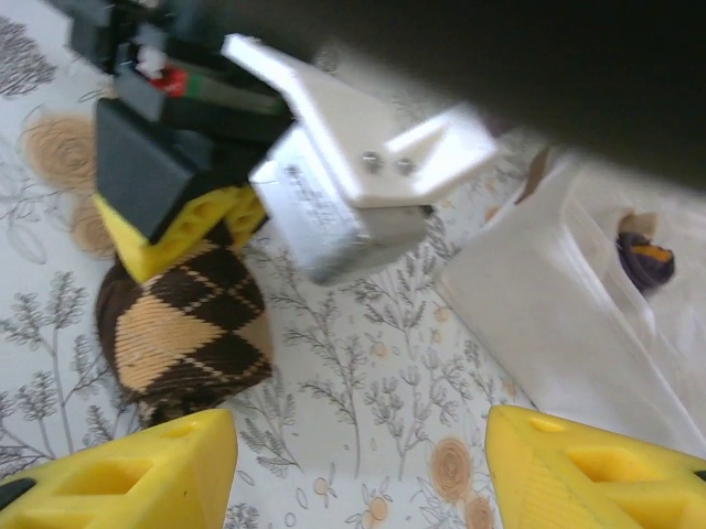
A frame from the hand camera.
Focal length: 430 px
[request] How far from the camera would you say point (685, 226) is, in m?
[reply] 0.471 meters
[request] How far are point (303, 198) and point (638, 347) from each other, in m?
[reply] 0.249 meters
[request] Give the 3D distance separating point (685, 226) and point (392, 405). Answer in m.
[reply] 0.415 meters
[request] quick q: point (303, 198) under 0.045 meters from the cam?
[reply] No
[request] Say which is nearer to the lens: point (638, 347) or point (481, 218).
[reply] Point (638, 347)
